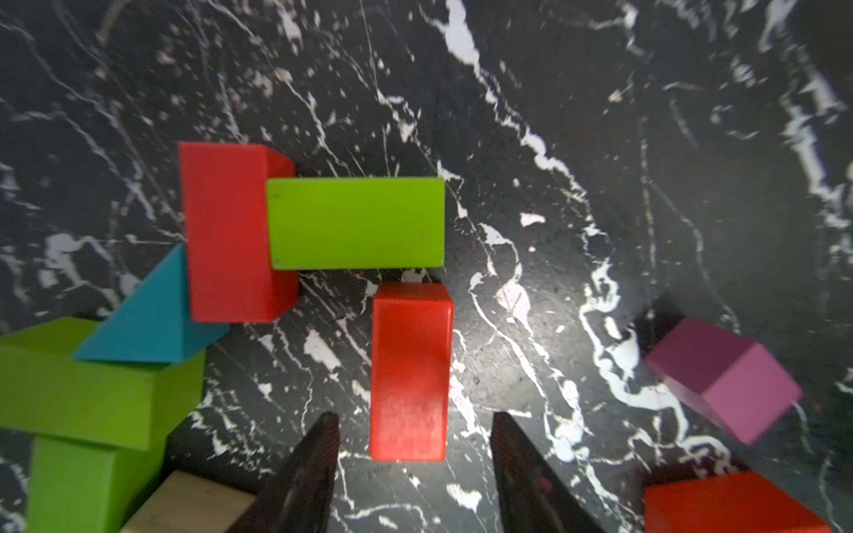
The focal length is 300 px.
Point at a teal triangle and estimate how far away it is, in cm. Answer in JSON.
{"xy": [149, 332], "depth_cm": 10.3}
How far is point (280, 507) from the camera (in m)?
0.06
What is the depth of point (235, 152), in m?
0.10
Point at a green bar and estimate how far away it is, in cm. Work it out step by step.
Position in the image: (348, 223)
Edges: (269, 224), (444, 223)
Size in the image = √((444 − 269)² + (224 − 223)²) = 175 px
Real size ≈ 5.9 cm
Distance = focal length × real size / size in the image = 300 × 5.9 / 175 = 10.1 cm
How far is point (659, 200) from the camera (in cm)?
13.2
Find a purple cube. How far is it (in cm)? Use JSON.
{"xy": [721, 372], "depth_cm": 11.6}
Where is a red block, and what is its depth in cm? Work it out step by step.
Position in the image: (413, 308)
Edges: (372, 371), (449, 373)
Size in the image = √((449 − 372)² + (373 − 371)²) = 77 px
Real size ≈ 2.8 cm
Distance = focal length × real size / size in the image = 300 × 2.8 / 77 = 10.9 cm
